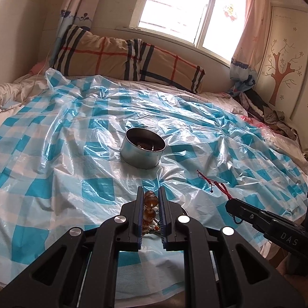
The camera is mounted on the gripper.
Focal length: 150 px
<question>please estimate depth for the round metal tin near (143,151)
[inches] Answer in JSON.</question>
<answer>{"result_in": 11.7}</answer>
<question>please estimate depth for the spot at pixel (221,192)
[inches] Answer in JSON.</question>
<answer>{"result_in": 10.7}</answer>
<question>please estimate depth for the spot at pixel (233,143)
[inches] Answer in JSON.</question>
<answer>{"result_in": 20.3}</answer>
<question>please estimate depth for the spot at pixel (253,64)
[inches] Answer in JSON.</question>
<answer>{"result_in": 40.0}</answer>
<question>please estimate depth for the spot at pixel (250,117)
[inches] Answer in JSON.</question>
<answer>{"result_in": 41.0}</answer>
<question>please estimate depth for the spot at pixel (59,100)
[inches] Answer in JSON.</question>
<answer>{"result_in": 17.3}</answer>
